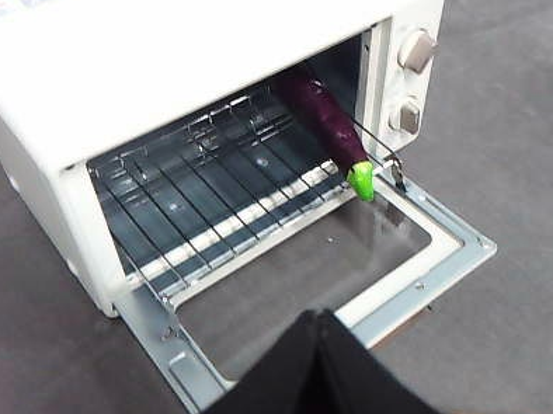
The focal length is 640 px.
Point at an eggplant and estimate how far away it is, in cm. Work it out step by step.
Location: (301, 90)
Edges: (319, 141), (349, 117)
Size in the image = sqrt((349 - 319)**2 + (141 - 117)**2) = 38 px
Real size ~ 3.4 cm
Depth = focal length * real size / size in the image = 640 * 3.4 / 38 = 57.3 cm
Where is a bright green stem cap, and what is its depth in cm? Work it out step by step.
Location: (360, 177)
Edges: (359, 162), (361, 198)
Size in the image = sqrt((361 - 359)**2 + (198 - 162)**2) = 36 px
Real size ~ 3.1 cm
Depth = focal length * real size / size in the image = 640 * 3.1 / 36 = 55.1 cm
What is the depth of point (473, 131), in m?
0.731
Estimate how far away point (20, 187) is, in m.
0.574
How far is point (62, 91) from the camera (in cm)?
44.0
